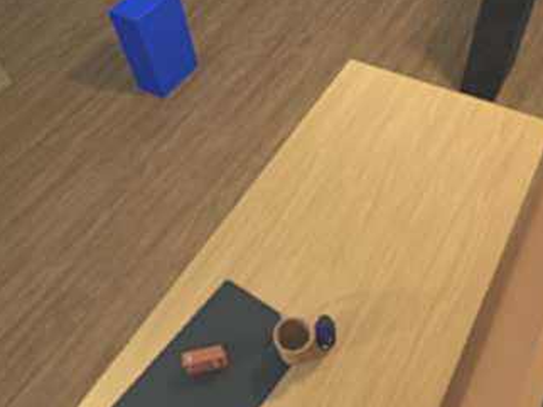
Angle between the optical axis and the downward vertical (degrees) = 38
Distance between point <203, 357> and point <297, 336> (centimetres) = 21
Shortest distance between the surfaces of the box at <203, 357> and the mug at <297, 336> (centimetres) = 11
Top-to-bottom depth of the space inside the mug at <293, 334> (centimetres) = 8
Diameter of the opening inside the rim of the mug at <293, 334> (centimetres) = 7
